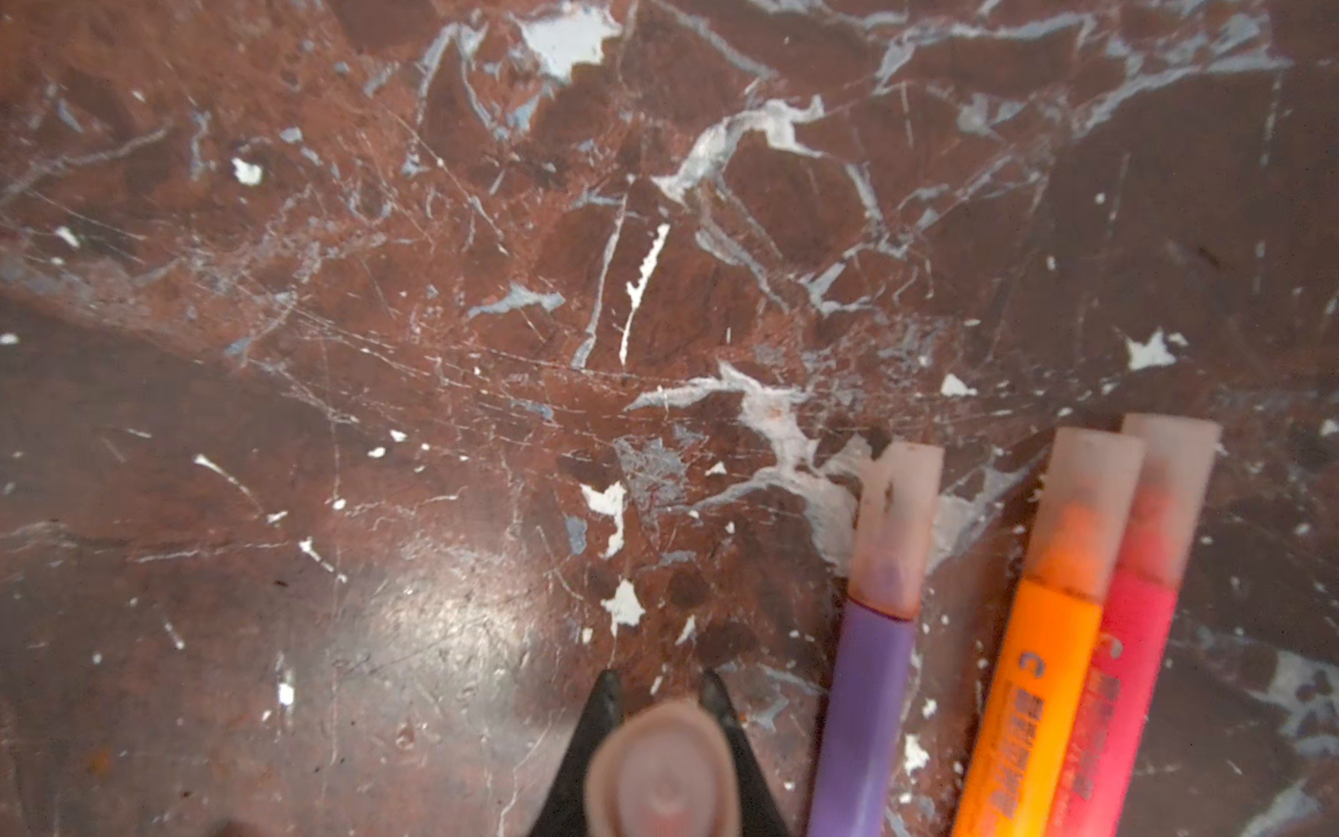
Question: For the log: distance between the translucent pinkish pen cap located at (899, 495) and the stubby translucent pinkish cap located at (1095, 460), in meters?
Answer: Looks like 0.047 meters.

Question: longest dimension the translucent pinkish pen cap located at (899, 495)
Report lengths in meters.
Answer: Estimated 0.035 meters.

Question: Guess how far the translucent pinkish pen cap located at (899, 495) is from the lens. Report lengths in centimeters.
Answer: The translucent pinkish pen cap located at (899, 495) sits about 10.3 centimeters away.

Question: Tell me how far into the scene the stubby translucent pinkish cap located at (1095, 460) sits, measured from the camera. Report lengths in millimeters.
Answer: Roughly 107 millimeters from the viewpoint.

